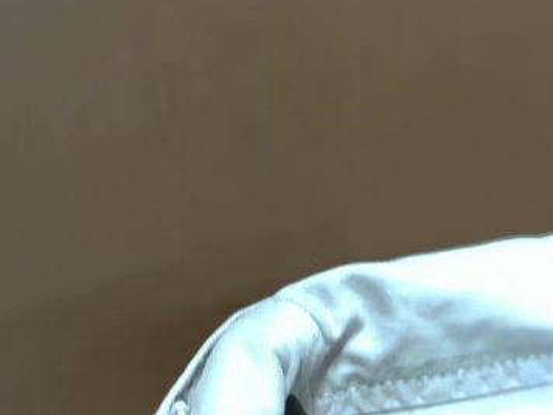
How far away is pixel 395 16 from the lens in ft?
1.13

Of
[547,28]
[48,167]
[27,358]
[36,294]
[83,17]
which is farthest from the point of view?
[547,28]

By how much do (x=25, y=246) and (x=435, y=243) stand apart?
36.1 cm

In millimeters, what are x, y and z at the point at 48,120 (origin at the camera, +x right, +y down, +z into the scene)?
(-130, -49, 286)

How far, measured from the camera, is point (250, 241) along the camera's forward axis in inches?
15.65

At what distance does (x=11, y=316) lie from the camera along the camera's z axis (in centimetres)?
34.3

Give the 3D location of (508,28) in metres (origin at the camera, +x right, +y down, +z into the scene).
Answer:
(0.174, -0.133, 0.389)

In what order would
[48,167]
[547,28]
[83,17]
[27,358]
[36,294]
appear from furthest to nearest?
1. [547,28]
2. [27,358]
3. [36,294]
4. [48,167]
5. [83,17]

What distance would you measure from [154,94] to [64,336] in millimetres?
198

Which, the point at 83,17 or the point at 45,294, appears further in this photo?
the point at 45,294

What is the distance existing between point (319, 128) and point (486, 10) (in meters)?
0.15

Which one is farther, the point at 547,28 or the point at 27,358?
the point at 547,28

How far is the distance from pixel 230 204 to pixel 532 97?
276 mm

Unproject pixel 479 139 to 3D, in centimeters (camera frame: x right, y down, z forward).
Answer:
(17.3, -5.8, 44.0)

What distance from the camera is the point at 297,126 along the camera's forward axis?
359mm

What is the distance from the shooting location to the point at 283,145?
36.2cm

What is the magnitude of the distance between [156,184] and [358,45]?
163 millimetres

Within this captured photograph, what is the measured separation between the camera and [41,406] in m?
0.40

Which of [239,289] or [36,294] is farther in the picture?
[239,289]

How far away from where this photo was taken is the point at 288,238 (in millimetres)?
411

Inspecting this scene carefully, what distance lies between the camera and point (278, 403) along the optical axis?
0.08m

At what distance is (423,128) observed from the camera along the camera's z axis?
40.8 centimetres

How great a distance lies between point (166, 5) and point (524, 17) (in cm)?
27.0
